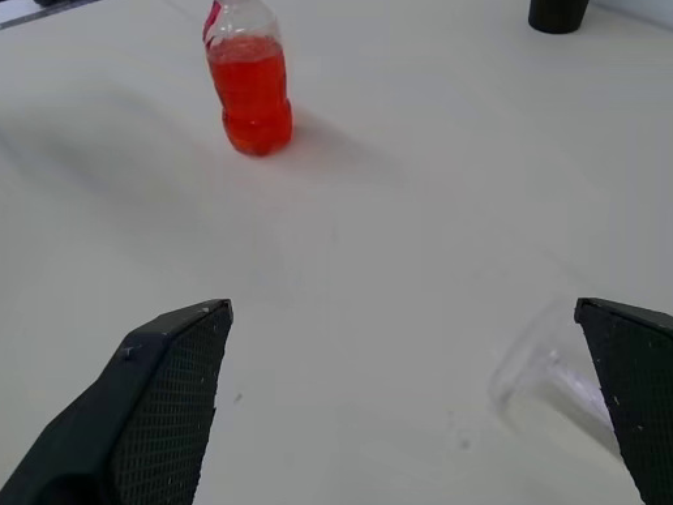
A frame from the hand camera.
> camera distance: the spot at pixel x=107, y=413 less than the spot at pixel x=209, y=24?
Yes
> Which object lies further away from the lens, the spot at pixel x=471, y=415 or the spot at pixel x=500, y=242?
The spot at pixel x=500, y=242
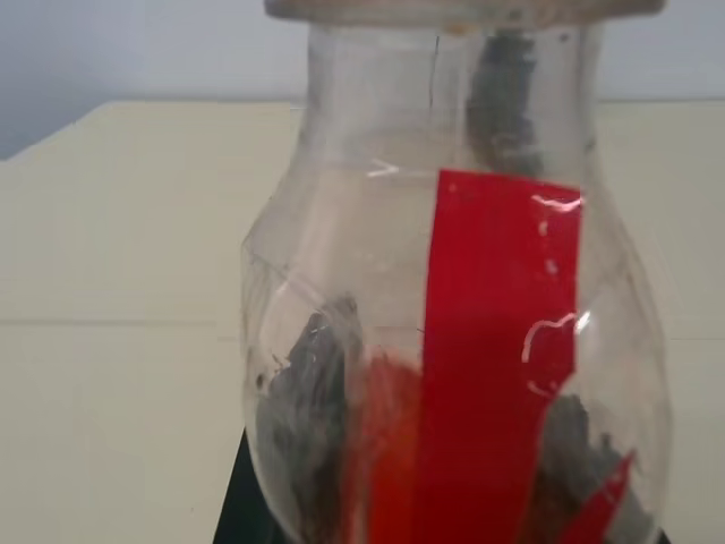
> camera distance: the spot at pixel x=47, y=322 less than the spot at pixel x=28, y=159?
Yes
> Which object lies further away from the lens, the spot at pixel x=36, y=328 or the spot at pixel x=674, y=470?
The spot at pixel x=36, y=328
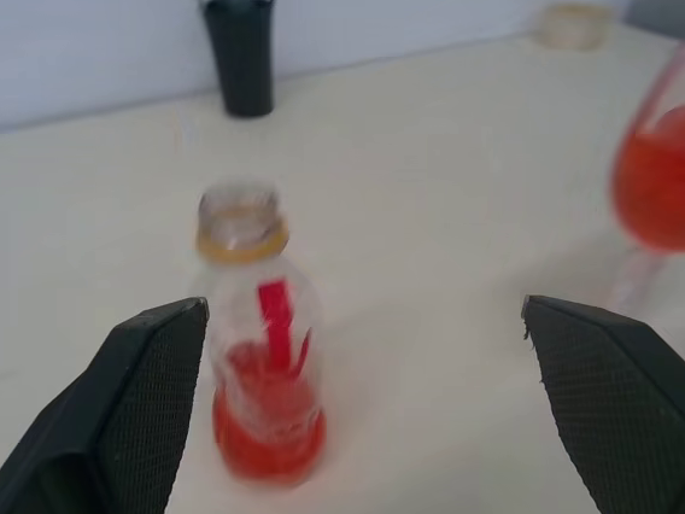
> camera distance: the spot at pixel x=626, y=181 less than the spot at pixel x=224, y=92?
Yes
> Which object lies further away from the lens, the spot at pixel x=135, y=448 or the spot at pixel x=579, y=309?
The spot at pixel x=579, y=309
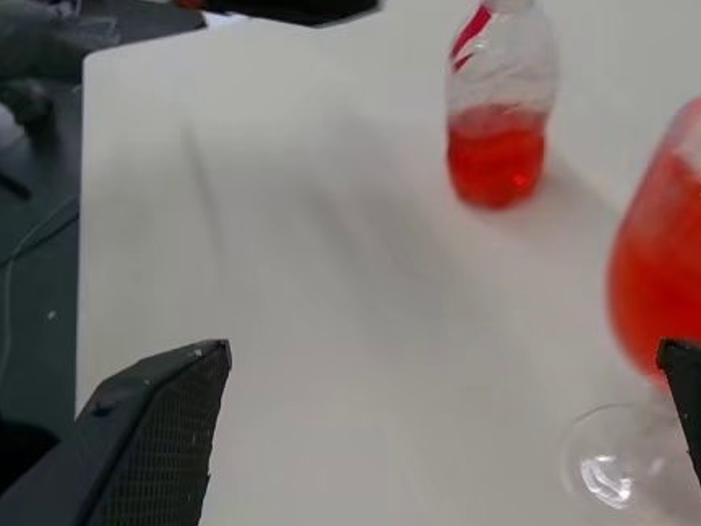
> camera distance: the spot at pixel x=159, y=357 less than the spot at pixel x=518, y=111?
Yes
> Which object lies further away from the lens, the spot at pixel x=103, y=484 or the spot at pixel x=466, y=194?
The spot at pixel x=466, y=194
